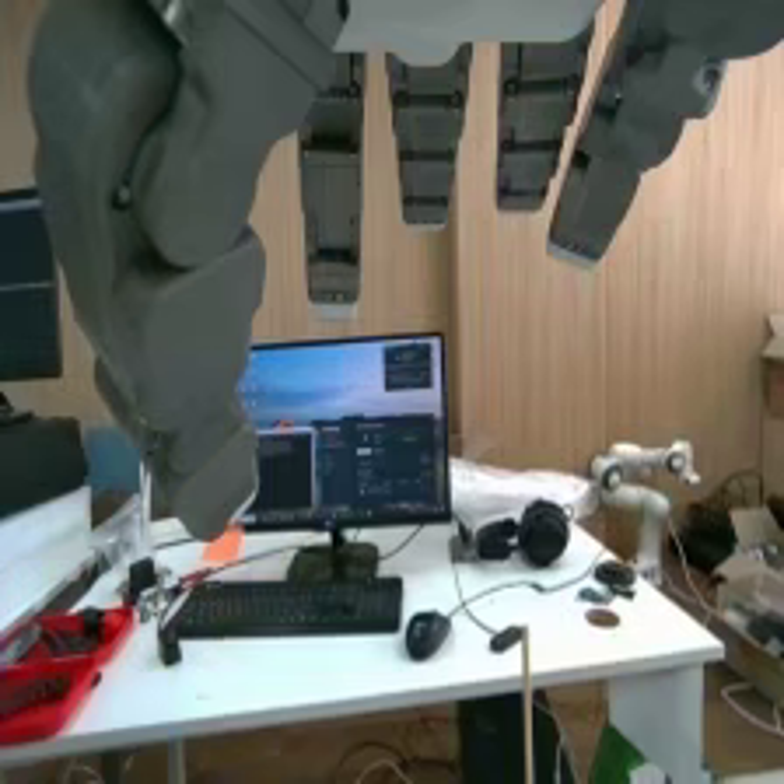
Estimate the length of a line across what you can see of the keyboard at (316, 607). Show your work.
Physical size ≈ 43.3 cm
Edge pixels: (179, 611), (400, 606)
Size in pixels = √((400 - 179)² + (611 - 606)²) = 221 px
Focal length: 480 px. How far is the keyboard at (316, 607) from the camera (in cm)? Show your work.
Distance = focal length × physical size / size in pixels = 480 × 43.3 / 221 = 94.0 cm
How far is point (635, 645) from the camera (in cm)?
77.4
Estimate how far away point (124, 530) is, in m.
1.107
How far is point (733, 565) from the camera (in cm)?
214.0
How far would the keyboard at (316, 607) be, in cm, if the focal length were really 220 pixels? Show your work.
Distance = focal length × physical size / size in pixels = 220 × 43.3 / 221 = 43.1 cm
